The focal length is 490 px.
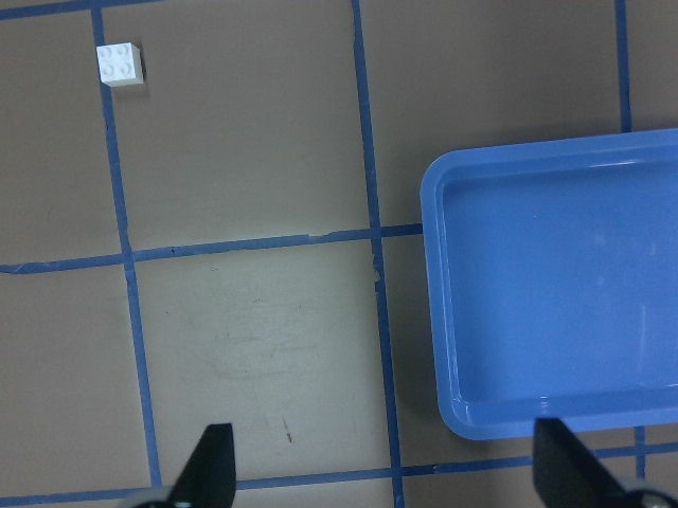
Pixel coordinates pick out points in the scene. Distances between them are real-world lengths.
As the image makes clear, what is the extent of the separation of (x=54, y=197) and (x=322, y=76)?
28.3 centimetres

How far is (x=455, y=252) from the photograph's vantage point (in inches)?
18.46

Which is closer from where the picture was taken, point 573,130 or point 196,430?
point 573,130

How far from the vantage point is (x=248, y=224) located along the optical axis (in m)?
0.473

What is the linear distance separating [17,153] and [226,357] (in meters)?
0.281

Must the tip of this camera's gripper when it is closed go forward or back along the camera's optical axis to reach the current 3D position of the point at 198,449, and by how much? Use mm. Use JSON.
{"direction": "back", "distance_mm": 32}

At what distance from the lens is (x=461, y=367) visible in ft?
1.564

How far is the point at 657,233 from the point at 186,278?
0.451 meters

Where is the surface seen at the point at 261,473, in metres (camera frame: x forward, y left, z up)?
(0.492, 0.081, -0.218)

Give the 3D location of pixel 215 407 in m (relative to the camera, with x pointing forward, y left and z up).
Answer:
(0.488, 0.125, -0.151)

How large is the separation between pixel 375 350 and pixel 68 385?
30.8 cm

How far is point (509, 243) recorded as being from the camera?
46.7 centimetres

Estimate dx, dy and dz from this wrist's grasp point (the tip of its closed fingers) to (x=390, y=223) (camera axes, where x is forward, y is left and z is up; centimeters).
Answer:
(31.0, -3.4, 8.8)

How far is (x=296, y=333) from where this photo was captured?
48.0 cm

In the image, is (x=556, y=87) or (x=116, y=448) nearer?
(x=556, y=87)

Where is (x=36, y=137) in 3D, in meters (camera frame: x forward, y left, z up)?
(0.470, 0.293, 0.114)

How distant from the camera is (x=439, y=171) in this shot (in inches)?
17.10

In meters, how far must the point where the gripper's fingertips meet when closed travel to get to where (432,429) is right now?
0.352

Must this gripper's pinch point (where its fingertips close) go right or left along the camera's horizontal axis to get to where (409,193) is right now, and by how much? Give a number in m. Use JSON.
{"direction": "right", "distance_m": 0.052}

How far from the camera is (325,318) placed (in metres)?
0.479

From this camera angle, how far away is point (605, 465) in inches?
19.04

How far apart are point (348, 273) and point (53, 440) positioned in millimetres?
342

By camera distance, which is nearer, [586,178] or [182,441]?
[586,178]

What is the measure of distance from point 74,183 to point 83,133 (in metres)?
0.048

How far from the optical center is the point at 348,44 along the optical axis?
1.502 ft
